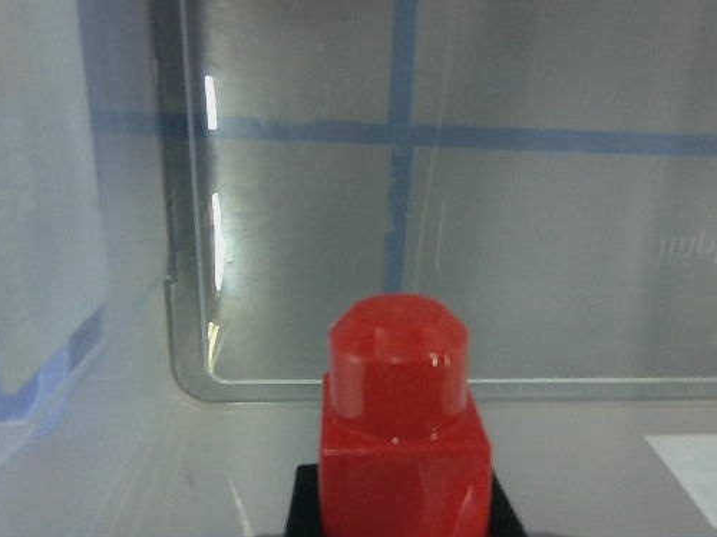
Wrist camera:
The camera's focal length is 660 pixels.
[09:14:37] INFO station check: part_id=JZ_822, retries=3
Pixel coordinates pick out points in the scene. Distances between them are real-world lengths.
Question: How far is it from point (551, 142) over to point (85, 145)?
Answer: 7.8 inches.

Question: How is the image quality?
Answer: The image is somewhat soft and low in resolution, with a few bright reflections.

Question: How far is it from the red block at (406, 470) over to point (670, 347)?
Answer: 10.9 inches.

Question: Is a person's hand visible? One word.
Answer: No

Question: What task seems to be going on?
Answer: The gripper seems to be moving a red block-like object near a clear plastic container.

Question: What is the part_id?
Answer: JZ_822

